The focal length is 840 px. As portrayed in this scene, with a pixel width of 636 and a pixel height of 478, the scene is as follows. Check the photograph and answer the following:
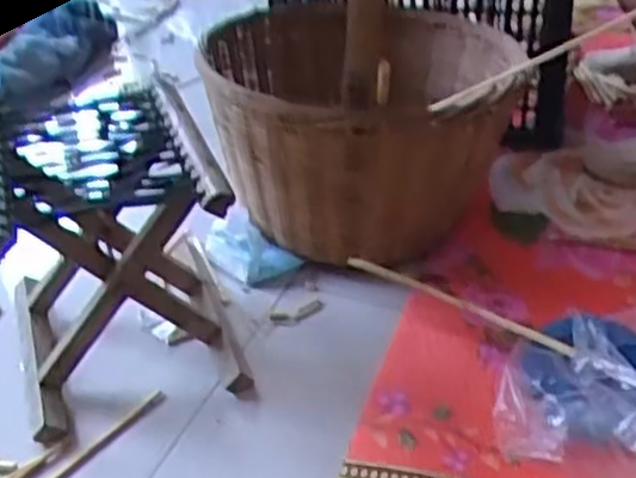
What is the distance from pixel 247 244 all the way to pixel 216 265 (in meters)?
0.046

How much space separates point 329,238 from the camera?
0.995 metres

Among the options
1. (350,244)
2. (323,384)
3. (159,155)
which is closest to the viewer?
(159,155)

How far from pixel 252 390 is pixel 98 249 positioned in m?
0.215

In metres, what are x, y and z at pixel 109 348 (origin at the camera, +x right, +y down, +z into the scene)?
(-0.231, 0.121, 0.933)

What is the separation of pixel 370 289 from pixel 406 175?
0.155 meters

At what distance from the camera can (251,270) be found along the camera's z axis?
1.003 meters

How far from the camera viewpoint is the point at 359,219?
3.224 feet

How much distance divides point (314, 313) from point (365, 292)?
0.235ft

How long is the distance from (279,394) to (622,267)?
453mm

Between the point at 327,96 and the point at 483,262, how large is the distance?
0.292m

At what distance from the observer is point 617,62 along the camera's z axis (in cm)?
140.9

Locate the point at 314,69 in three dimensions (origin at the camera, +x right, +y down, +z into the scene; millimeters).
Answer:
(-5, -215, 1071)

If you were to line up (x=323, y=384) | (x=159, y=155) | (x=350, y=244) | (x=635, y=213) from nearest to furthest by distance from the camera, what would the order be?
(x=159, y=155)
(x=323, y=384)
(x=350, y=244)
(x=635, y=213)

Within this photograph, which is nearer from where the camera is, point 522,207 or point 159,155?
point 159,155

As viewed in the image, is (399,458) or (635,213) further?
(635,213)

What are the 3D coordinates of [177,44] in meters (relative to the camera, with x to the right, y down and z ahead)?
(-0.237, -0.326, 1.416)

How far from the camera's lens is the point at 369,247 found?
3.373 ft

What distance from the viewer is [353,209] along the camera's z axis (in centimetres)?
96.1

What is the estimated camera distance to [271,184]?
924mm

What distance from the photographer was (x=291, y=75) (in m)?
1.102

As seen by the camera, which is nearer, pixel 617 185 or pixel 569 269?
pixel 569 269

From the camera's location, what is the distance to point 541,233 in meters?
1.054
